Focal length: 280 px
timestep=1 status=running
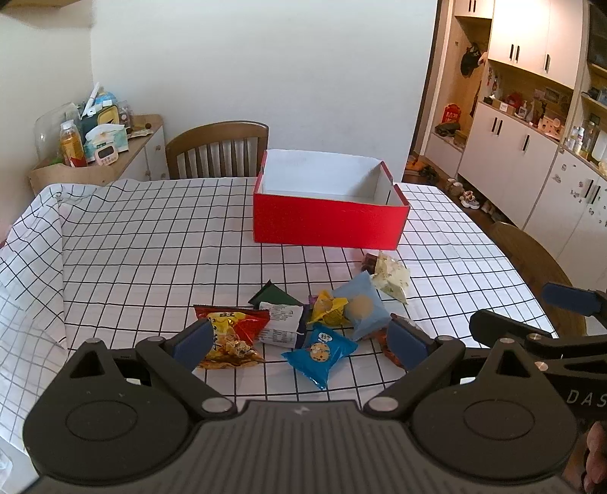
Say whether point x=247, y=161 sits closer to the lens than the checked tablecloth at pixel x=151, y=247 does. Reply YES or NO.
NO
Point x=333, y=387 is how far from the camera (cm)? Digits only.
32.9
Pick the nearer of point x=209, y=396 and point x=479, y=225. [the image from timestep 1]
point x=209, y=396
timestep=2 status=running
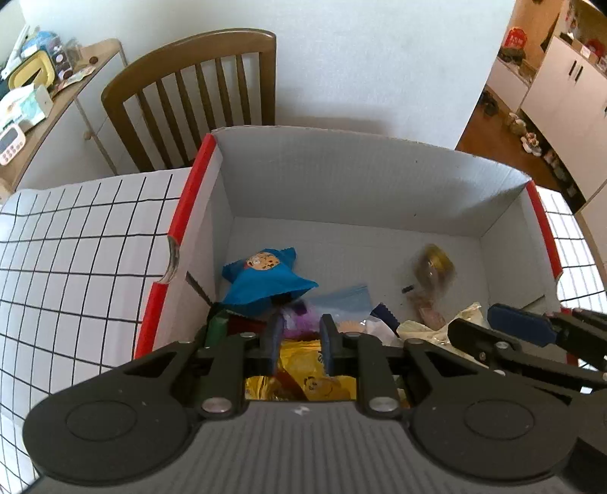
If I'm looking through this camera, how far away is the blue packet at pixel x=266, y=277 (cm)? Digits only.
19.3
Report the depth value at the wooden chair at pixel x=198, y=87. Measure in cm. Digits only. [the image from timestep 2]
62.9
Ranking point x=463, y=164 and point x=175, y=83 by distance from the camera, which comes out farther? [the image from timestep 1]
point x=463, y=164
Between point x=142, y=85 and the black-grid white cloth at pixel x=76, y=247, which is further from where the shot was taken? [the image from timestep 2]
point x=142, y=85
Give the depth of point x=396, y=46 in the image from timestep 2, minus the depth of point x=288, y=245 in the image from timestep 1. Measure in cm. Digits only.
16.1
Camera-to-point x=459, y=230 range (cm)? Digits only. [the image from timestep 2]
26.6
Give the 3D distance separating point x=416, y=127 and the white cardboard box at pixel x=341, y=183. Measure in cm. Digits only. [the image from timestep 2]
99.4
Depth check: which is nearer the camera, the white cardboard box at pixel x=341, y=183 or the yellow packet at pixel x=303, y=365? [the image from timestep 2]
yellow packet
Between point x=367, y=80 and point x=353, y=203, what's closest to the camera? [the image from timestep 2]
point x=353, y=203
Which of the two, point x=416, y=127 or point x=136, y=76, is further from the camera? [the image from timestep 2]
point x=416, y=127
